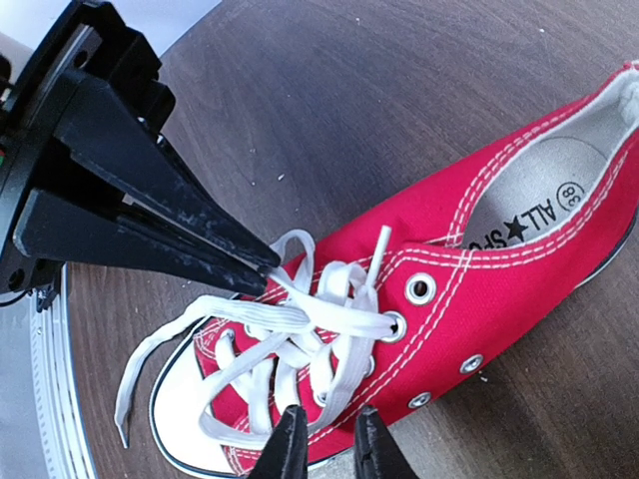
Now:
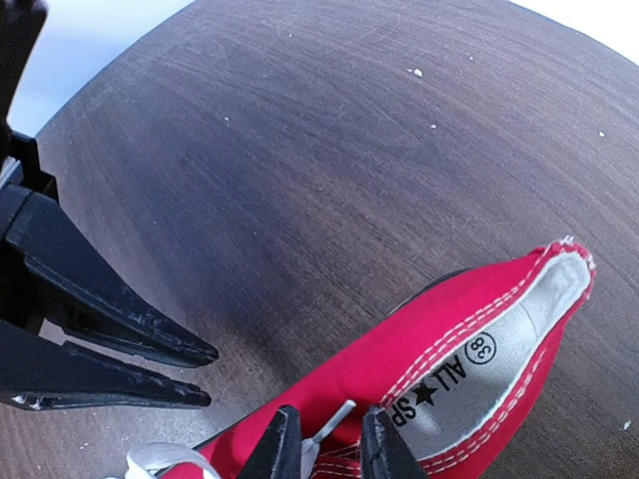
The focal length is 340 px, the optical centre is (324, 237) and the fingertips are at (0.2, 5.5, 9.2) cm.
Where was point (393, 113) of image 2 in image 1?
[506, 18]
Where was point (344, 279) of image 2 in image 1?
[455, 138]
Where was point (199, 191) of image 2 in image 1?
[331, 71]
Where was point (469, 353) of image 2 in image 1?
[561, 200]
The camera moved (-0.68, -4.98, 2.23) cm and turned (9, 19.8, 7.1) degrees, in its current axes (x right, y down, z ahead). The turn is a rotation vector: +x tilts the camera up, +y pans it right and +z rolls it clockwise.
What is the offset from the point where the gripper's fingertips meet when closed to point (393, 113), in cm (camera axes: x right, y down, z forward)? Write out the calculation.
Same point in image 1: (506, 18)
Lens distortion: too large to triangulate
Depth ≈ 20.3 cm
Right of the camera ≈ 4.4 cm
Down from the camera ≈ -7.9 cm
From the fingertips = (right, down, depth) − fingertips = (4.4, -7.9, 20.3) − (0.2, 5.5, 9.2) = (4.2, -13.4, 11.1) cm
Between the fingers? no
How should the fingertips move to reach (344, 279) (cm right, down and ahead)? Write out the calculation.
Same point in image 1: (455, 138)
Lens distortion: too large to triangulate
Depth ≈ 16.3 cm
Right of the camera = (x − centre x) × depth / focal length = (344 − 324) × 16.3 / 340 = 1.0 cm
Down from the camera = (y − centre y) × depth / focal length = (279 − 237) × 16.3 / 340 = 2.0 cm
From the fingertips = (right, down, depth) − fingertips = (1.0, 2.0, 16.3) − (0.2, 5.5, 9.2) = (0.8, -3.5, 7.1) cm
Between the fingers? no
